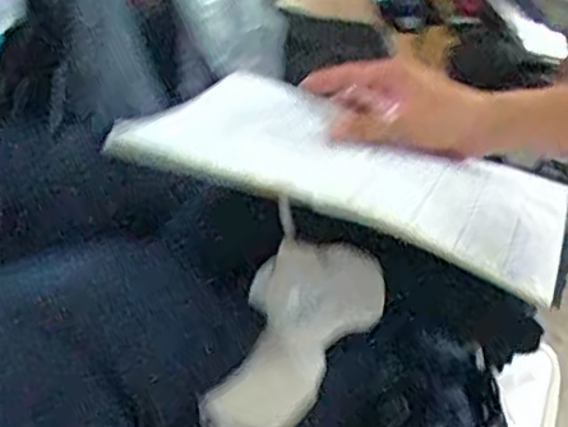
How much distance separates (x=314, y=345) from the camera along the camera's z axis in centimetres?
47.1

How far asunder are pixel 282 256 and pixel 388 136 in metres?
0.135

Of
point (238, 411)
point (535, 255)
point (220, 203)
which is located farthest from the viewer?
point (220, 203)

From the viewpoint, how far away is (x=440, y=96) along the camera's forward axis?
61.8 cm

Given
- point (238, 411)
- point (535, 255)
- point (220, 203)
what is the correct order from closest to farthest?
point (238, 411)
point (535, 255)
point (220, 203)

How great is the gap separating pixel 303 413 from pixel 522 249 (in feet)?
0.595

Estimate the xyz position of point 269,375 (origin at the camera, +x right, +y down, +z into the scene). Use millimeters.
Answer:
(-8, 94, 443)

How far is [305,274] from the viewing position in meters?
0.542

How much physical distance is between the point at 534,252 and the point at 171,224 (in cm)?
24.5

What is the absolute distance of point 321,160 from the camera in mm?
583

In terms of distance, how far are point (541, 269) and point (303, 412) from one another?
0.183m

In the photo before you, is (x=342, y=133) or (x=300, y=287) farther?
(x=342, y=133)

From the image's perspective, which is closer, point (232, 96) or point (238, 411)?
point (238, 411)

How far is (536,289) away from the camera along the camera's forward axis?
0.473 m

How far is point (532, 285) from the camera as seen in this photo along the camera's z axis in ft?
1.554

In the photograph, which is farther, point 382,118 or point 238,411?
point 382,118

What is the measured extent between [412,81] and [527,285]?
218 mm

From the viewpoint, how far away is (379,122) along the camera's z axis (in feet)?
2.015

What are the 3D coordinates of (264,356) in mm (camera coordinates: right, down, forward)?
(-12, 88, 467)

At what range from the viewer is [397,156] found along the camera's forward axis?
1.942ft

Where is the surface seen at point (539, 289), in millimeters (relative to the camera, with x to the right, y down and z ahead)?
(159, 47, 474)

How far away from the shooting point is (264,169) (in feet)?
1.816
